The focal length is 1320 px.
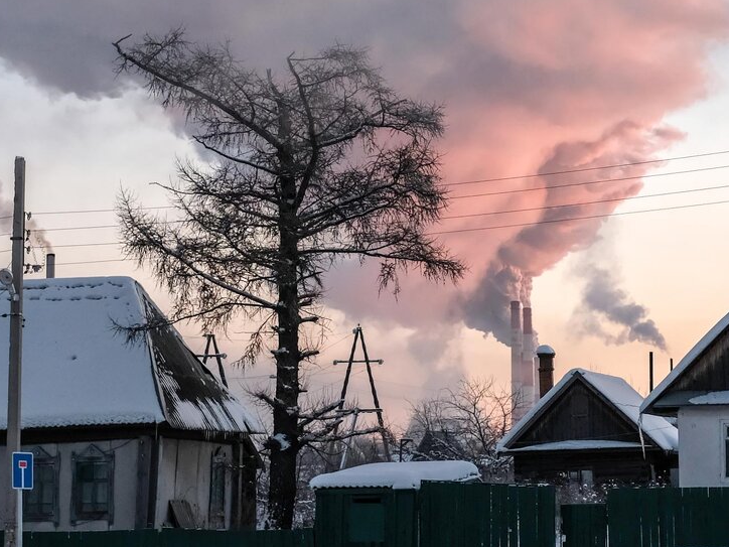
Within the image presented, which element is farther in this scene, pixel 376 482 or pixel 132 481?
pixel 132 481

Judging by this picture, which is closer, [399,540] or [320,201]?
[399,540]

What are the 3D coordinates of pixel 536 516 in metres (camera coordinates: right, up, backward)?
(3.39, -4.79, -26.09)

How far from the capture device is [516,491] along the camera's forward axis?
1028 inches

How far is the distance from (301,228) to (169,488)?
7.34 m

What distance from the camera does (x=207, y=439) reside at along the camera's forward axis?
35.8 m

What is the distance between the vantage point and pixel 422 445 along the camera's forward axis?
194ft

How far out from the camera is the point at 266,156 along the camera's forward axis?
3207 centimetres

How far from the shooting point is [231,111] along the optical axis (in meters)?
32.0

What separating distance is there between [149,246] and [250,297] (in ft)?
8.73

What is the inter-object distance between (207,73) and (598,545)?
47.9ft

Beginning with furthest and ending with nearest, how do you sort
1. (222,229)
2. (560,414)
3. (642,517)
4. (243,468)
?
(560,414)
(243,468)
(222,229)
(642,517)

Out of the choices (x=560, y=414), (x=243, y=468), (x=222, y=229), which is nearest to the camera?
(x=222, y=229)

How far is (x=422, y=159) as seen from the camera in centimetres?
3217

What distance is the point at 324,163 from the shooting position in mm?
32138

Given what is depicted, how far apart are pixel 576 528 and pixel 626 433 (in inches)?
910

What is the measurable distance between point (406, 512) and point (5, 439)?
37.5 feet

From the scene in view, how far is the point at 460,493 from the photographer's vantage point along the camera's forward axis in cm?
2643

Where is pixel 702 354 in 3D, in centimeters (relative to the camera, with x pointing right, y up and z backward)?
(766, -183, -2969)

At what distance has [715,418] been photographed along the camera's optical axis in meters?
29.4

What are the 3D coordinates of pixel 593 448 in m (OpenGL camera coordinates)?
(8.41, -6.43, -48.34)

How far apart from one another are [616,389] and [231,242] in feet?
78.9

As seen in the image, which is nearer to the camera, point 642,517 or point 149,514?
point 642,517
